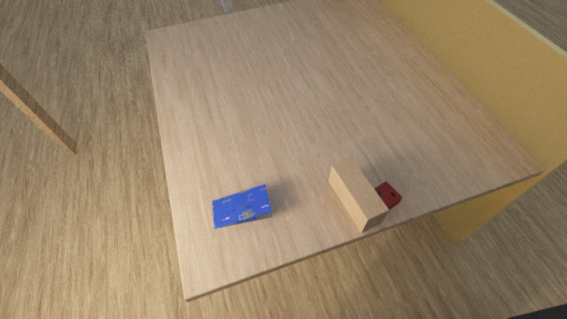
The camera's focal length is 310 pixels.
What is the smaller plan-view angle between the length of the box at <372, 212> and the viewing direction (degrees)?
22
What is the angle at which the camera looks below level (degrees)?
55
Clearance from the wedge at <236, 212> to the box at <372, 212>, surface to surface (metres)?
0.18
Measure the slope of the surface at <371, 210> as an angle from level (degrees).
0
